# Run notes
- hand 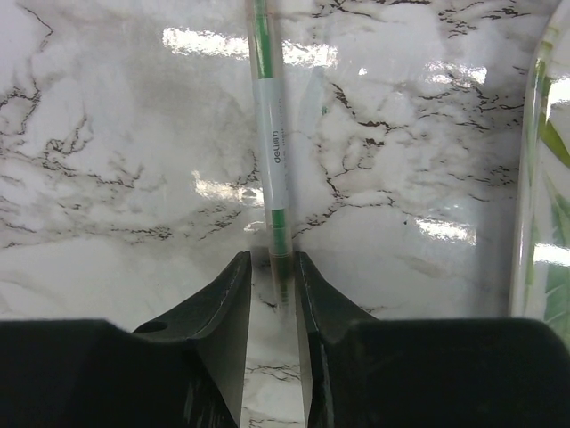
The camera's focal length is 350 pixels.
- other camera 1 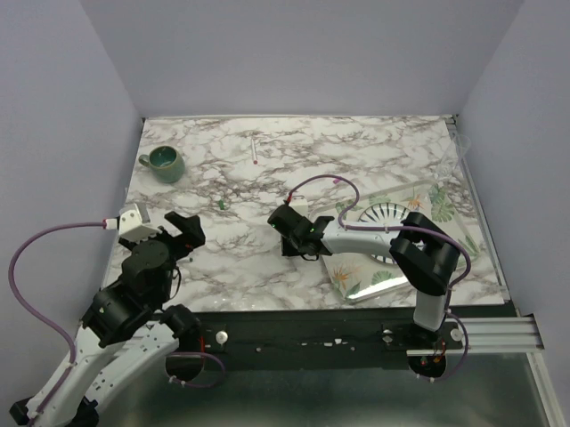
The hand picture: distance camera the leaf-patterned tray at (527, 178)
~12 centimeters
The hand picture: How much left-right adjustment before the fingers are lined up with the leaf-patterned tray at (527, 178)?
9 centimeters right
